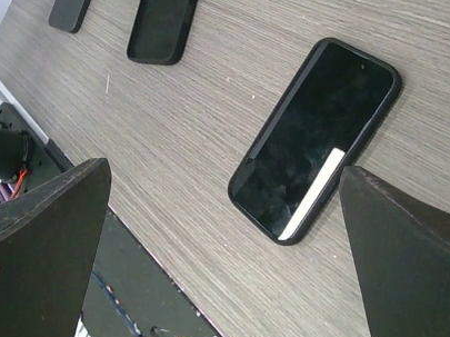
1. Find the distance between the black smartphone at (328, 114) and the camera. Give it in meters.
Around 0.316 m.
